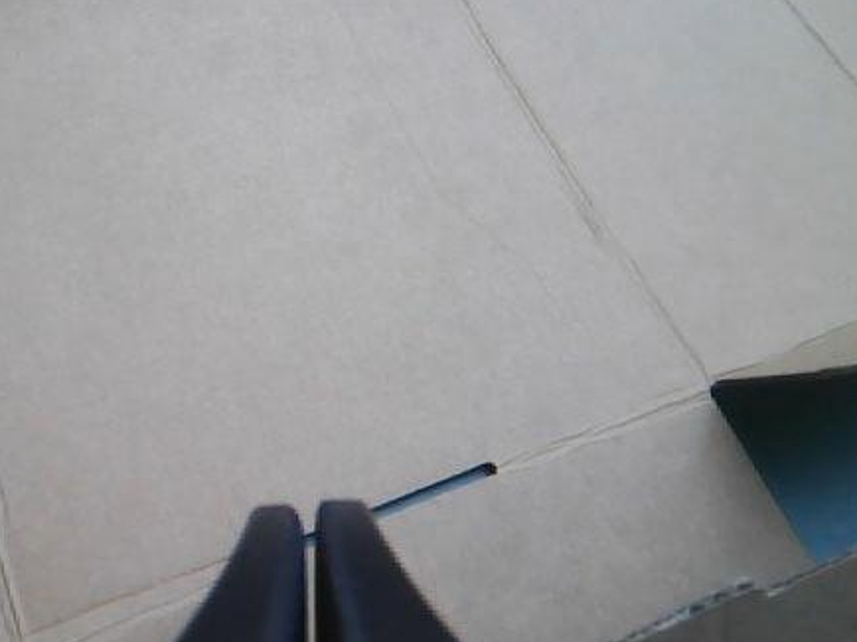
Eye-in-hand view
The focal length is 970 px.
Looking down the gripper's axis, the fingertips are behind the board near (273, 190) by 17.4cm.
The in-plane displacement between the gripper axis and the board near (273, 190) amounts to 0.8cm left and 0.7cm up.
